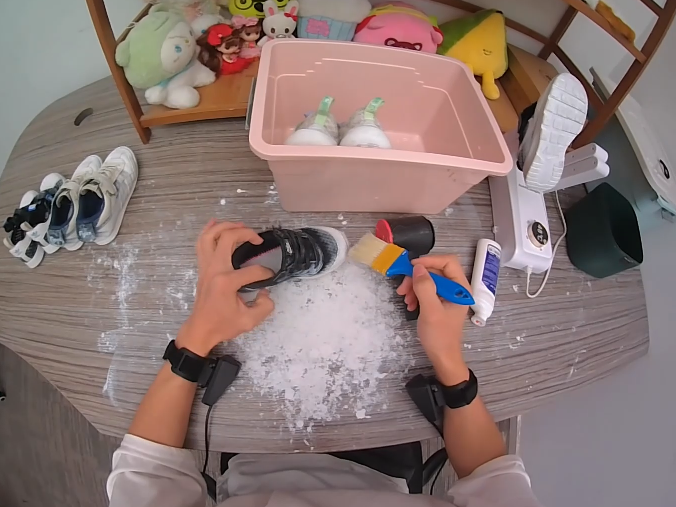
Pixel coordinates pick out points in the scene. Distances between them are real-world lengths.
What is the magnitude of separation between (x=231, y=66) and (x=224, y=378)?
1.823ft

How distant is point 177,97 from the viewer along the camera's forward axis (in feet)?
1.446

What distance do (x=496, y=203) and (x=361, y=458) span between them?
528 mm

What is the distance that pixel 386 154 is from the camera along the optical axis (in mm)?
313

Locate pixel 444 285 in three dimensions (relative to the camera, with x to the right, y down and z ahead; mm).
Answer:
(116, 34, 321)

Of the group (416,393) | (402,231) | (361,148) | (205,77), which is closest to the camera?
(361,148)

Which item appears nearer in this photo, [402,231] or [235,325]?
[235,325]

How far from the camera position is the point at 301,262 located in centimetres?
37.4

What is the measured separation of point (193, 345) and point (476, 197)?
52.5cm

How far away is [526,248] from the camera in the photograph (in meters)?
0.433

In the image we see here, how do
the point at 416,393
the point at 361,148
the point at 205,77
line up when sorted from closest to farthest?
the point at 361,148, the point at 416,393, the point at 205,77

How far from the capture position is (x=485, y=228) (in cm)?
51.2

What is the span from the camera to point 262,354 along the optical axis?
1.293 ft

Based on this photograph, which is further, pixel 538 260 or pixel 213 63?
pixel 213 63

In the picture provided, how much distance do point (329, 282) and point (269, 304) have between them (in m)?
0.114

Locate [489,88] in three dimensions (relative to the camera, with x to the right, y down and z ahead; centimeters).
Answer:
(35.6, -38.5, 57.5)

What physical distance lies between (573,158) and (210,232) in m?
0.587

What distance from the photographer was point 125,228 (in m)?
0.425

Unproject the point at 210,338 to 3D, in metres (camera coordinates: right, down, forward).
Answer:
(-0.151, 0.100, 0.332)

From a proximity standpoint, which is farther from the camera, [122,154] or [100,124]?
[100,124]

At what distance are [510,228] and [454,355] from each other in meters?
0.257

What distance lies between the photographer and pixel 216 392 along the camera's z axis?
1.123 ft

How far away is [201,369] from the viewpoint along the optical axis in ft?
1.102
